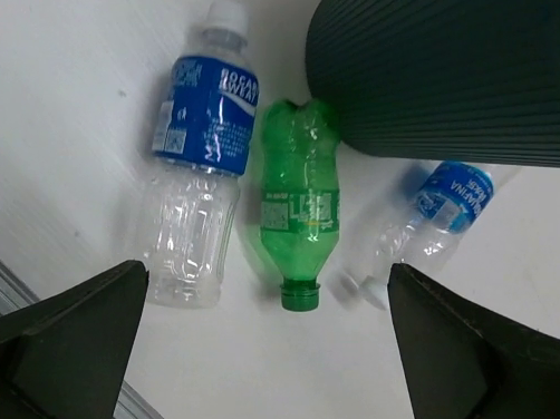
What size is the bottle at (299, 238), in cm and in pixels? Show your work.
True size ≈ 15.4 cm
Edges: (299, 107), (299, 311)
Apparent size = 311 - 107 = 204 px
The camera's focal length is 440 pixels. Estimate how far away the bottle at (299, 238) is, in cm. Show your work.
Distance = focal length × true size / apparent size = 440 × 15.4 / 204 = 33.2 cm
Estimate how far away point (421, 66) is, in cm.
23.8
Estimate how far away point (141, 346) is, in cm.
33.1
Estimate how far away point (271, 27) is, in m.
0.352
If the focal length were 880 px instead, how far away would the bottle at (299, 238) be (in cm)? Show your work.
Distance = focal length × true size / apparent size = 880 × 15.4 / 204 = 66.4 cm
